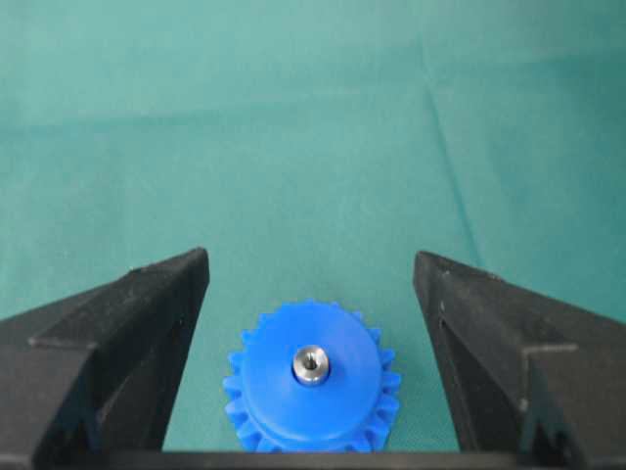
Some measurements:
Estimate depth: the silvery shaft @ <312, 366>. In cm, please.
Roughly 21.8 centimetres.
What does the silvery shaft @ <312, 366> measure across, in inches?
Around 0.5 inches across.
